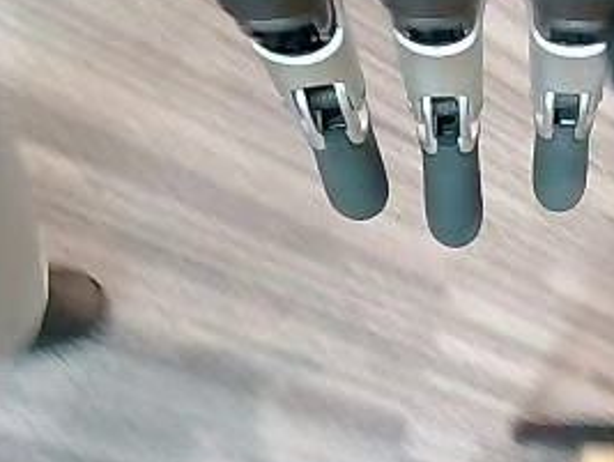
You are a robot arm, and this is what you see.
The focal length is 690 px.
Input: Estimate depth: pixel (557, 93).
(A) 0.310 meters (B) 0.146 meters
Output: B
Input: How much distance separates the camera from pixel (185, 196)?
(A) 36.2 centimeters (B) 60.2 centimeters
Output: B
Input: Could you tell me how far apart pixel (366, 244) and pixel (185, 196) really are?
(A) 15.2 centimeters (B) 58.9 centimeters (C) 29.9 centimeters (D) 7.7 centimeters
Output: A
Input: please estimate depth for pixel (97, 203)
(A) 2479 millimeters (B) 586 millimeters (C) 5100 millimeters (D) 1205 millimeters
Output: B
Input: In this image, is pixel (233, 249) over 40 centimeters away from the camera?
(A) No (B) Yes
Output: B
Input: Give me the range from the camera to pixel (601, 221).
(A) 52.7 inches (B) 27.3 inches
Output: B
